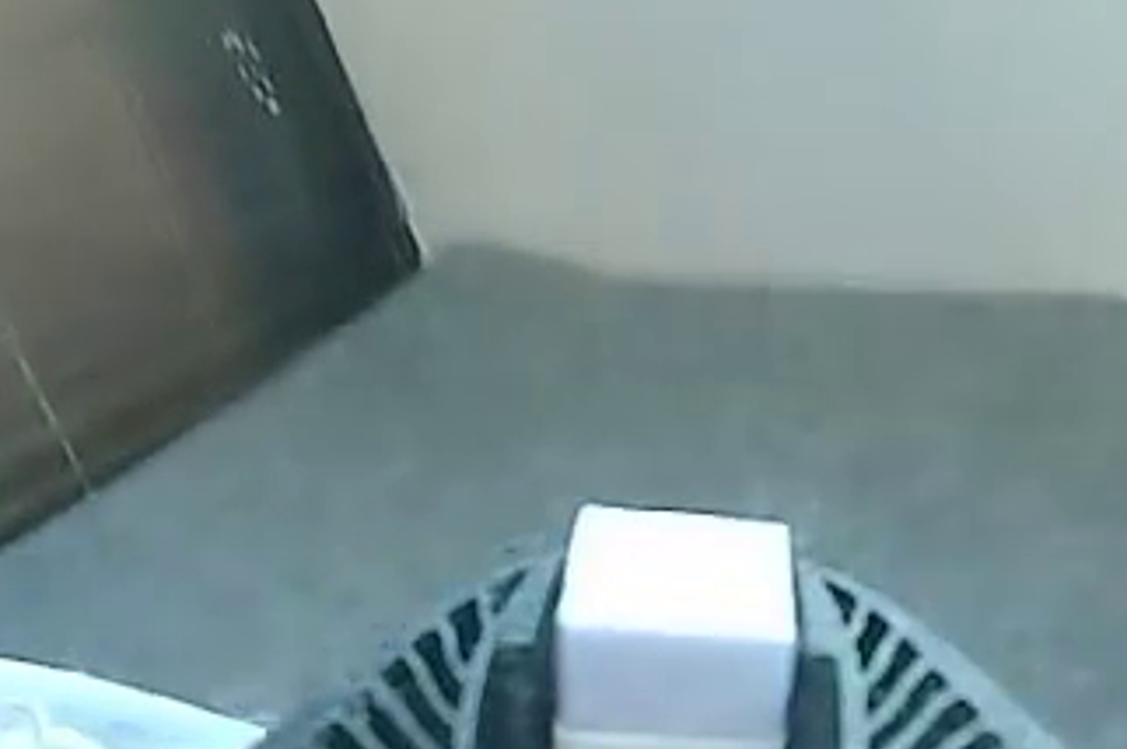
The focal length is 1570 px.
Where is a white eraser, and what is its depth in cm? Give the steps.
Pixel: (680, 617)
Endpoints: (557, 615), (794, 636)
Apparent size = sqrt((794 - 557)^2 + (636 - 615)^2) = 238 px
Physical size: about 1.7 cm
Depth = focal length * physical size / apparent size = 1570 * 1.7 / 238 = 11.2 cm
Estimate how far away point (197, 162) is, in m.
0.739
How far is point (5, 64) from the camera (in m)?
0.682
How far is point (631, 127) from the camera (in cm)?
65.6
